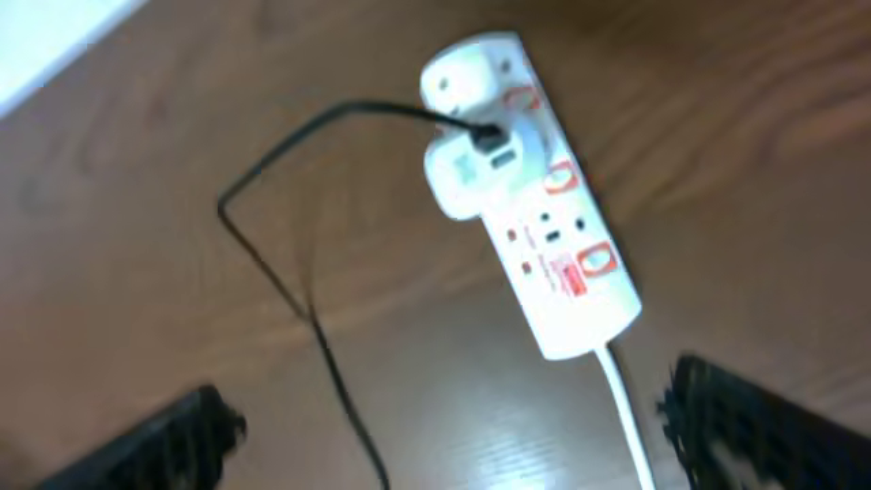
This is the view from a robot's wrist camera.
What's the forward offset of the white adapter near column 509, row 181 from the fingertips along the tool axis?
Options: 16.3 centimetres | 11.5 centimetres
16.3 centimetres
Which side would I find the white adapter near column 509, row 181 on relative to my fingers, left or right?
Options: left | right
right
